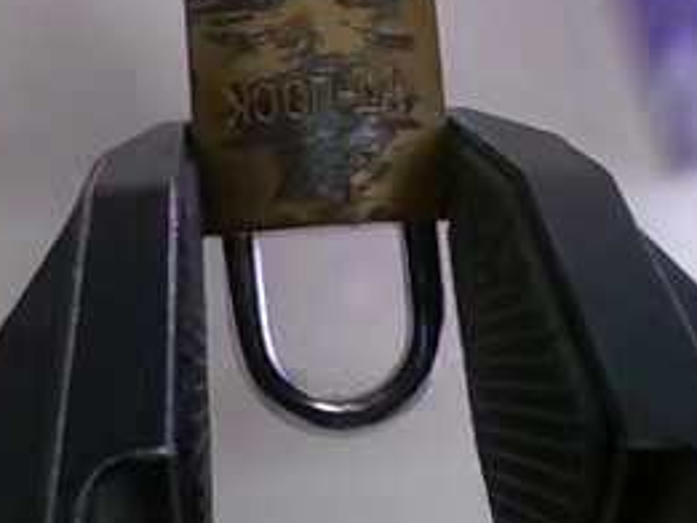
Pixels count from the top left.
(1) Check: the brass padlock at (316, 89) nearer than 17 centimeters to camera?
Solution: yes
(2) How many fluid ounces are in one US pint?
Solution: 16 fluid ounces
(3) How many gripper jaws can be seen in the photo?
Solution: There are two gripper jaws.
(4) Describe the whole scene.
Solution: A worn brass padlock hangs upside down between two dark gripper jaws, with its shiny metal shackle at the bottom. The background is pale and plain, with a blurry patch of another colour off to one side.
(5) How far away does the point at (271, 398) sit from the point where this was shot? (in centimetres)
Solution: The point at (271, 398) sits about 10.2 centimeters away.
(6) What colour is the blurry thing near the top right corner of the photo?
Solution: Purple
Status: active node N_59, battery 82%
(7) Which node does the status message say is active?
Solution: N_59
